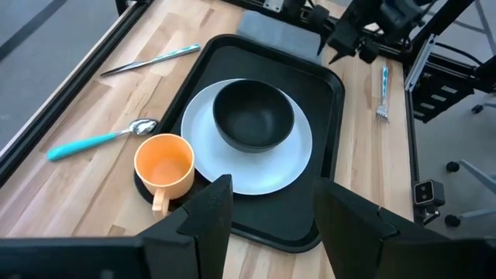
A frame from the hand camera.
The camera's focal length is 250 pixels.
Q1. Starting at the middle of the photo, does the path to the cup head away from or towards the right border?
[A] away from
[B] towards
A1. A

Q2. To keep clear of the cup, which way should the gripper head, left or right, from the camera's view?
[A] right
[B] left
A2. A

